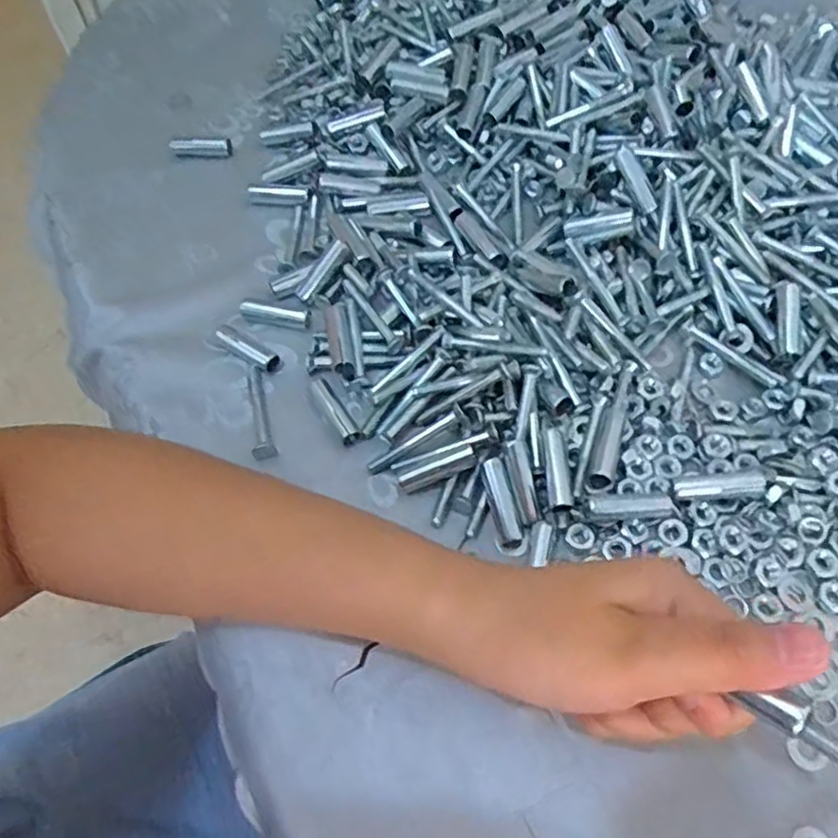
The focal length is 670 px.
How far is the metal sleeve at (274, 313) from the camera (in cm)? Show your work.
Endpoints: (239, 309), (309, 320)
Physical size ~ 4.1 cm
Size in the image = sqrt((309 - 239)**2 + (320 - 309)**2) = 71 px
Distance from the camera = focal length * physical size / size in the image = 670 * 4.1 / 71 = 38.7 cm
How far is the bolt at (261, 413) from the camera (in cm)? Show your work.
Endpoints: (250, 365), (268, 459)
Physical size ~ 5.0 cm
Size in the image = sqrt((268 - 250)**2 + (459 - 365)**2) = 96 px
Distance from the camera = focal length * physical size / size in the image = 670 * 5.0 / 96 = 34.9 cm
